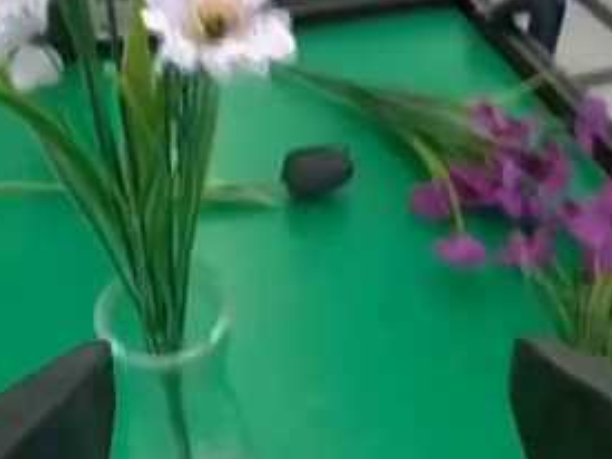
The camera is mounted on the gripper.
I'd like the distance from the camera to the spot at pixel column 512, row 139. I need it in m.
The spot at pixel column 512, row 139 sits about 0.482 meters away.
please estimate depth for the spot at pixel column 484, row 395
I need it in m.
I'd say 0.379 meters.
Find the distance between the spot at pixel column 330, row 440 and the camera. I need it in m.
The depth is 0.357 meters.
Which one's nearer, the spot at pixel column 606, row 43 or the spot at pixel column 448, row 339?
The spot at pixel column 448, row 339, it seems.
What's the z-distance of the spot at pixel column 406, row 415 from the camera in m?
That's 0.369 meters.
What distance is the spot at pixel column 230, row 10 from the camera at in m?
About 0.178 meters.
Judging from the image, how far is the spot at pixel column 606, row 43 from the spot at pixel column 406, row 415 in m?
Roughly 2.101 meters in a straight line.
